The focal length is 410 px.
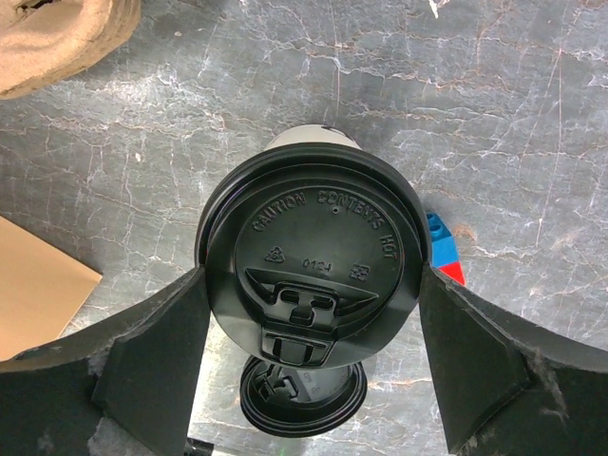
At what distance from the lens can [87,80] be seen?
0.230 m

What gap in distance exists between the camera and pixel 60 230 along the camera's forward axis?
0.884 feet

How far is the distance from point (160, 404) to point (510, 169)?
0.790 feet

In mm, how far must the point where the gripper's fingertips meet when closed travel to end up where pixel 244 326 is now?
33

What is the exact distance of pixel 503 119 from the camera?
241 millimetres

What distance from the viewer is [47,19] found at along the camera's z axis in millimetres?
163

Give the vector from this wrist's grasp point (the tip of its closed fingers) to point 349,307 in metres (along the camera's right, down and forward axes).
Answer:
(0.012, 0.012, 0.001)

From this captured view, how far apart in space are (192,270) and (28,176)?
178mm

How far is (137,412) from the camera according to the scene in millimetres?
88

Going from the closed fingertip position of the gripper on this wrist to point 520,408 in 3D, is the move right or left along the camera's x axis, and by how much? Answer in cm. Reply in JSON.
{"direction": "right", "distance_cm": 3.5}

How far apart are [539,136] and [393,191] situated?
16.5 cm

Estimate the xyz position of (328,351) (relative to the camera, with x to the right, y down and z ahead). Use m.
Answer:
(0.009, 0.046, 0.155)

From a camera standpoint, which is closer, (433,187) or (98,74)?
(98,74)

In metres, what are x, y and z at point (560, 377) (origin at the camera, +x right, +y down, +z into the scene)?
(0.039, 0.023, 0.060)

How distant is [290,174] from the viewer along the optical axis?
134mm

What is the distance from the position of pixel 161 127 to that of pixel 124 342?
18.4 centimetres

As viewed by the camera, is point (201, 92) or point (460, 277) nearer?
point (201, 92)

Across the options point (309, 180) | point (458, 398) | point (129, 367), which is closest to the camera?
point (129, 367)

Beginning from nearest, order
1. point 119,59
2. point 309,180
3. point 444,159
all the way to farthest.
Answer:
point 309,180 → point 119,59 → point 444,159

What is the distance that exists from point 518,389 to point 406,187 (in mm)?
79

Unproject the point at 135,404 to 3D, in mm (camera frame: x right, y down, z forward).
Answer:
(-35, 37, 87)

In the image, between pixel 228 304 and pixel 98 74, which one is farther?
pixel 98 74

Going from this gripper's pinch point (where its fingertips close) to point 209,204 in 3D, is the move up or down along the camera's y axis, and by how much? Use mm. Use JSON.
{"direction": "up", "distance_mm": 25}

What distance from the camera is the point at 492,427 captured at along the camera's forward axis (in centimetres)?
8.4

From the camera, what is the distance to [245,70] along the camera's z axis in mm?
228

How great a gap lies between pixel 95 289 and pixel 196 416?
0.460 feet

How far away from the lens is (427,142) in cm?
24.7
